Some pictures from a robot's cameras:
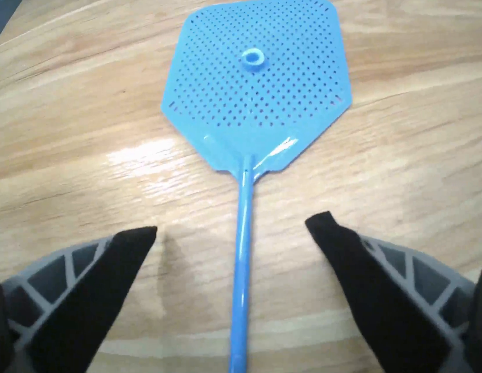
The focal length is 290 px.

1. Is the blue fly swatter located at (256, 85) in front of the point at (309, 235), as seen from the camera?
no
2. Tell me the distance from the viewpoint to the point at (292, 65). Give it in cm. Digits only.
15.5
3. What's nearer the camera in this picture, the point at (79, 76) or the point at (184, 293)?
point at (184, 293)
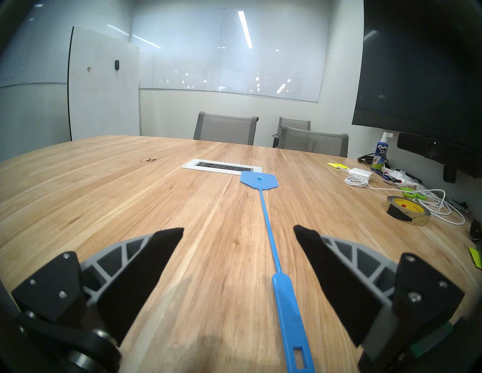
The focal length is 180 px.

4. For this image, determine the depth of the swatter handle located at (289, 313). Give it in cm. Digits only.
15.3
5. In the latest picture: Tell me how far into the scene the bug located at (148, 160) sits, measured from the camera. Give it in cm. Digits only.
59.4
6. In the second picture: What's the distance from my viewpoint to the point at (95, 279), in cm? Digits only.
6.1
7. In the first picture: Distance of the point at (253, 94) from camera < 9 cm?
no
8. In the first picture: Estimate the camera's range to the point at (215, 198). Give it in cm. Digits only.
13.5
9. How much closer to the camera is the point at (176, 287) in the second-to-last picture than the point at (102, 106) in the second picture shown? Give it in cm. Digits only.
192.5
